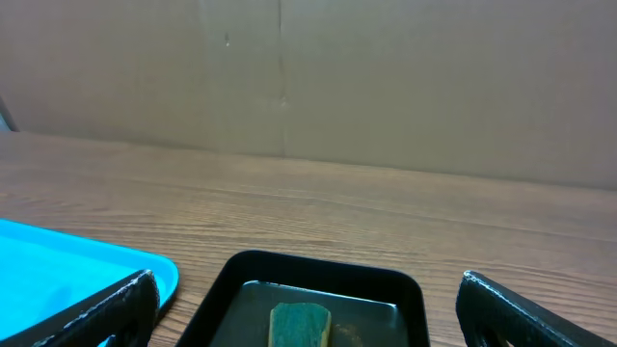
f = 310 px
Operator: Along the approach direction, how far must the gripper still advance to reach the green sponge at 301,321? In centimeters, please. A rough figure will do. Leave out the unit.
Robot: 12
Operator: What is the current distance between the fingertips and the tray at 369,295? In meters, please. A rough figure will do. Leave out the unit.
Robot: 0.25
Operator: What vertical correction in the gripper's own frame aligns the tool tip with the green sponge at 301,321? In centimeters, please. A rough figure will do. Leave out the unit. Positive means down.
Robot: 15
